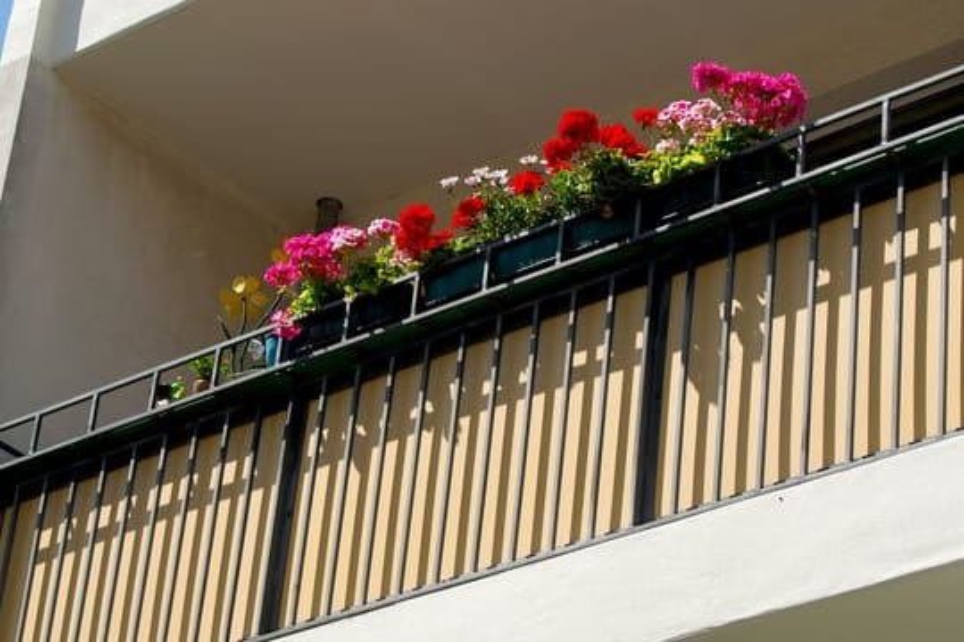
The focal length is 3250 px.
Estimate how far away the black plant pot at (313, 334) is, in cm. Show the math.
Endpoints: (281, 345), (345, 317)
Actual size ≈ 26.1 cm
Size in the image = sqrt((345 - 281)^2 + (345 - 317)^2) = 70 px
Depth = focal length * actual size / size in the image = 3250 * 26.1 / 70 = 1211.8 cm
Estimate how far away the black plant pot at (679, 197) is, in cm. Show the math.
Endpoints: (644, 211), (715, 184)
Actual size ≈ 25.0 cm
Size in the image = sqrt((715 - 644)^2 + (211 - 184)^2) = 76 px
Depth = focal length * actual size / size in the image = 3250 * 25.0 / 76 = 1069.1 cm
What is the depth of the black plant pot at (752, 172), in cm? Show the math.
Endpoints: (719, 182), (792, 157)
Actual size ≈ 25.3 cm
Size in the image = sqrt((792 - 719)^2 + (182 - 157)^2) = 77 px
Depth = focal length * actual size / size in the image = 3250 * 25.3 / 77 = 1067.9 cm
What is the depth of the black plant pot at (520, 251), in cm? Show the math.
Endpoints: (490, 267), (558, 240)
Actual size ≈ 25.4 cm
Size in the image = sqrt((558 - 490)^2 + (267 - 240)^2) = 73 px
Depth = focal length * actual size / size in the image = 3250 * 25.4 / 73 = 1130.8 cm
